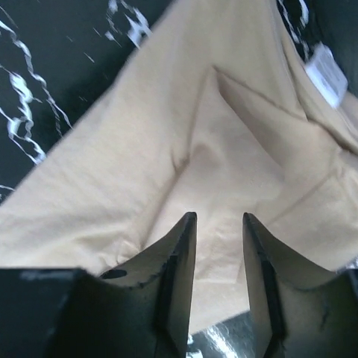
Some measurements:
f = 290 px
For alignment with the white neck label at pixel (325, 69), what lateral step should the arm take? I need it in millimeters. 66 mm to the right
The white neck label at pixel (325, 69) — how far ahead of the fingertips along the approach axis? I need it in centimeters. approx. 8.9 cm
